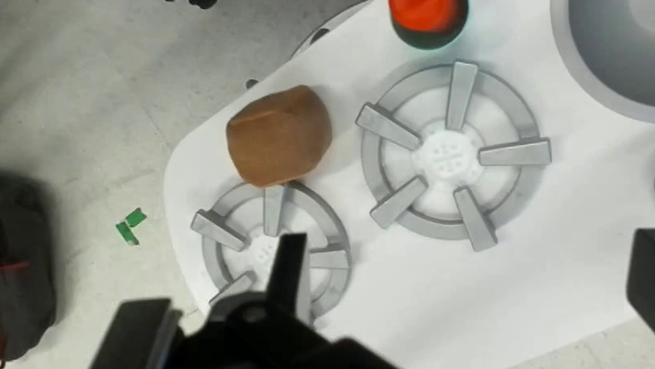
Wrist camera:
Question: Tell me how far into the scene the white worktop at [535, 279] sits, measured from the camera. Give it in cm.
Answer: 45.9 centimeters

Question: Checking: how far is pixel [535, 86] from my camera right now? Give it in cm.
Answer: 41.9 centimeters

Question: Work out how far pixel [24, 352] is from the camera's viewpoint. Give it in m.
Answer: 1.228 meters

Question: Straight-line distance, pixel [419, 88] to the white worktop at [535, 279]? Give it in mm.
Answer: 178 millimeters

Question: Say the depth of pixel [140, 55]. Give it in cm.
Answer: 103.6 centimeters

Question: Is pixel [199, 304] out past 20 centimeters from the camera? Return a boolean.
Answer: true

